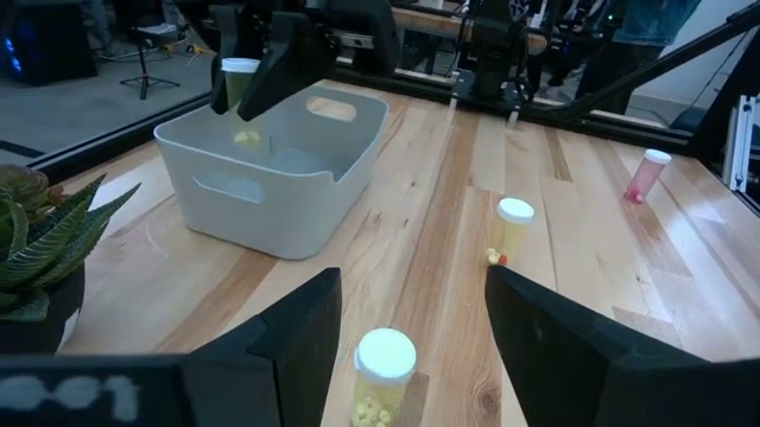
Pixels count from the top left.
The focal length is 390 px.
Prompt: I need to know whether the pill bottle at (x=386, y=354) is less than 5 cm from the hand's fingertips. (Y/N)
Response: N

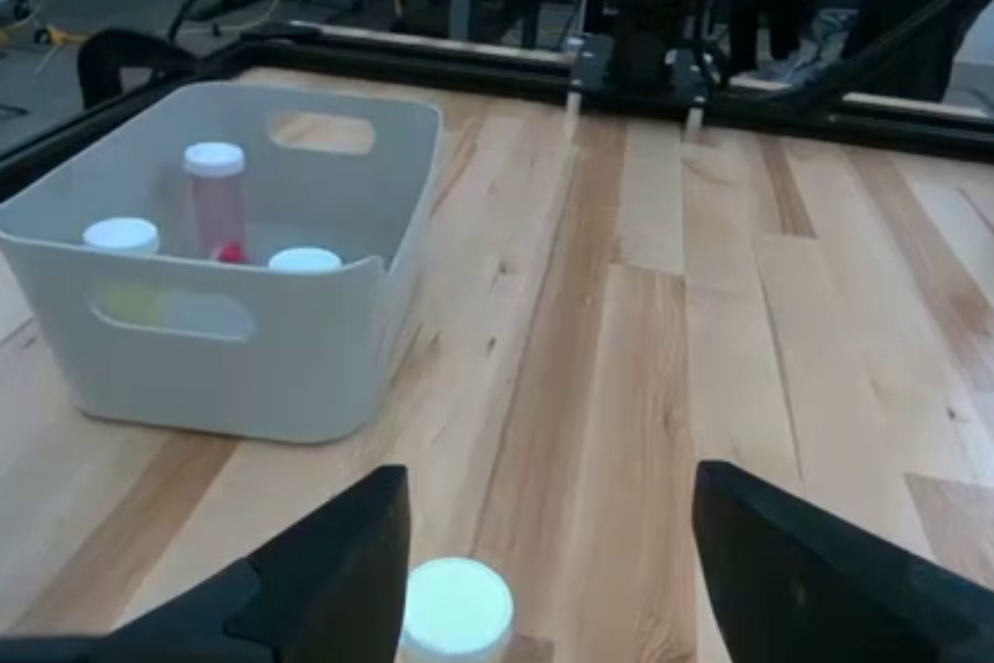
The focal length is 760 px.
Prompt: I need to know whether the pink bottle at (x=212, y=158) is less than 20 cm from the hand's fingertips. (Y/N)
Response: N

